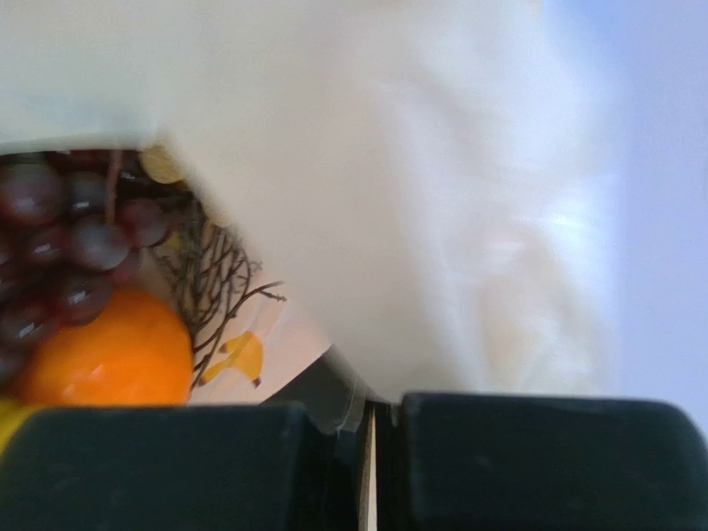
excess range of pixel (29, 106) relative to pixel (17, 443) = 5.1 inches
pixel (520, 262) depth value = 10.1 inches
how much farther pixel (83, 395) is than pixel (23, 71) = 1.5 inches
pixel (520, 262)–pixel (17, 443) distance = 9.9 inches
